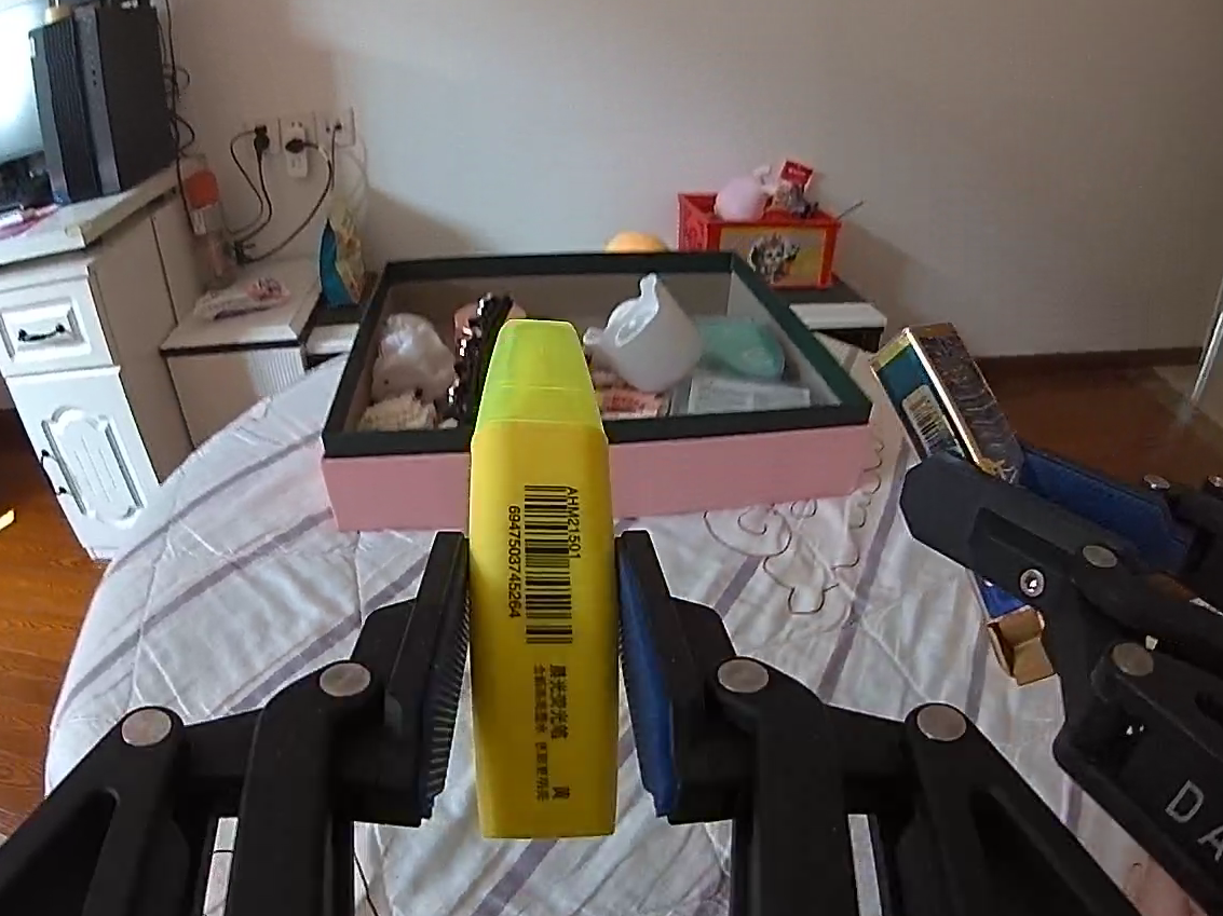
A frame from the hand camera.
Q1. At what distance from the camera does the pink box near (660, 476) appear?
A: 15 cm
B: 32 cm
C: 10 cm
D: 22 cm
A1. B: 32 cm

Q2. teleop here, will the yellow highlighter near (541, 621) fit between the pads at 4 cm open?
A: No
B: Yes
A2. B: Yes

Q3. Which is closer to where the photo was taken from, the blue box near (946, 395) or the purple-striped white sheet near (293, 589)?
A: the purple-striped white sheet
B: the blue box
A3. B: the blue box

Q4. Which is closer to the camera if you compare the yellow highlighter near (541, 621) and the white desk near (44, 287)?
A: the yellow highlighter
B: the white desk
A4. A: the yellow highlighter

